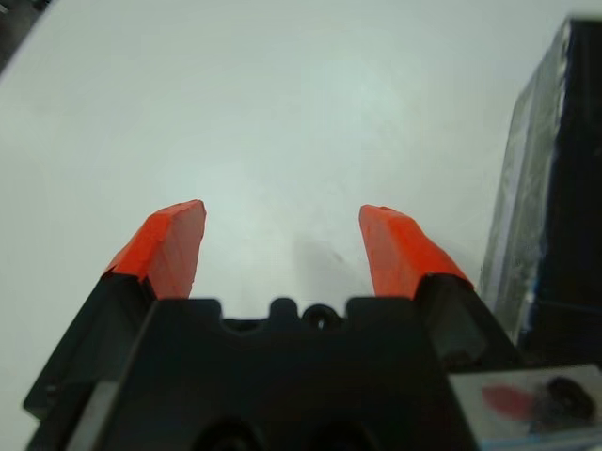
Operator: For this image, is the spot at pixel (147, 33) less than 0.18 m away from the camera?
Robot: no
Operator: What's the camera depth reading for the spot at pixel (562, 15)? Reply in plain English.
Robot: The picture puts the spot at pixel (562, 15) at a depth of 0.148 m.
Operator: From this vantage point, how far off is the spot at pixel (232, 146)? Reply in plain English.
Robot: The depth at the spot at pixel (232, 146) is 0.212 m.
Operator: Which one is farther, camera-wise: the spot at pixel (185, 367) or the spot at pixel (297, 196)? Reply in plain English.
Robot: Seen from the camera, of the spot at pixel (185, 367) and the spot at pixel (297, 196) the further one is the spot at pixel (297, 196).
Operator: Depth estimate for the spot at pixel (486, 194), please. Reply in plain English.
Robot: Looking through the camera, the spot at pixel (486, 194) is about 0.147 m away.
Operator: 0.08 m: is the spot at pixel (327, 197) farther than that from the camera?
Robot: yes
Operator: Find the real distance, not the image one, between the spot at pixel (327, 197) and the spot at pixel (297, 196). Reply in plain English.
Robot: The straight-line distance between the spot at pixel (327, 197) and the spot at pixel (297, 196) is 0.020 m.
